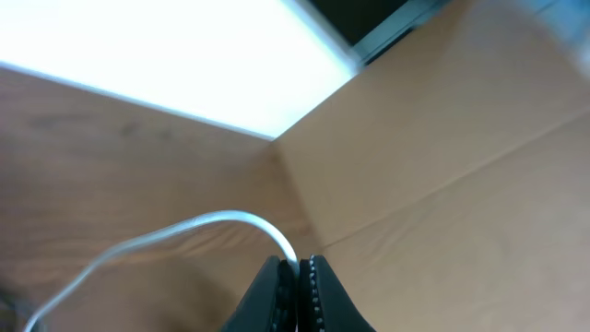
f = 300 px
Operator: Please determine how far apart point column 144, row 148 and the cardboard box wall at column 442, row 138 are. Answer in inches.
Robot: 27.7in.
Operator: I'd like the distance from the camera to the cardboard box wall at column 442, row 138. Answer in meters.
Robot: 0.771m.
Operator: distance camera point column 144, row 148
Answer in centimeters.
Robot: 58.7cm.
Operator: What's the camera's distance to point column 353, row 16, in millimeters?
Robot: 768mm.
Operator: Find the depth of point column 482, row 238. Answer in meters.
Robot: 0.707m.
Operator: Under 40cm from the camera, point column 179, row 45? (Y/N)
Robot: N.
